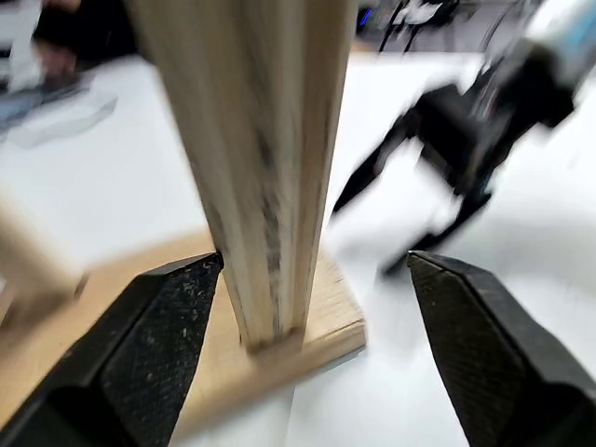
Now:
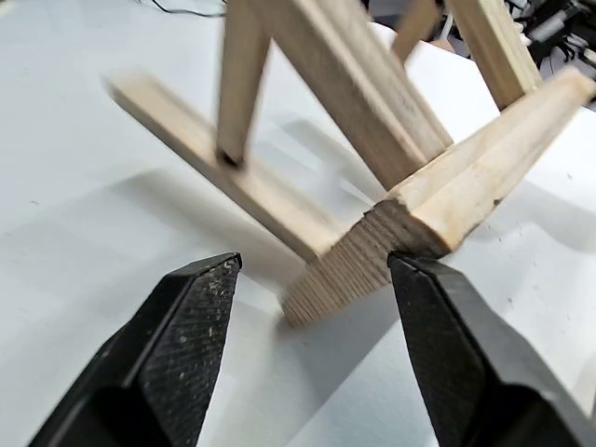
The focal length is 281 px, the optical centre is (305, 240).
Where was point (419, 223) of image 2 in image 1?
moved
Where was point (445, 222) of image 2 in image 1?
moved
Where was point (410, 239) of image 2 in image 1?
moved
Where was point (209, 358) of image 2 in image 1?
on the gripper
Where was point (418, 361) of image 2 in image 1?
on the gripper
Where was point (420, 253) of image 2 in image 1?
on the gripper
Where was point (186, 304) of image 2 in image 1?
on the gripper
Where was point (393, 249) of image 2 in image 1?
on the gripper
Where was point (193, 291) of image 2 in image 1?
on the gripper
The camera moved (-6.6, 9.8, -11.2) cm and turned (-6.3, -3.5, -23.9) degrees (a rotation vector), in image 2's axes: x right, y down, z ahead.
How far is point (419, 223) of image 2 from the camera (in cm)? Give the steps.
Same point in image 1: it moved, so can't triangulate
Estimated depth: about 8.4 cm
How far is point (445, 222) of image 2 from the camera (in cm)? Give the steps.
Same point in image 1: it moved, so can't triangulate
Estimated depth: about 8.4 cm
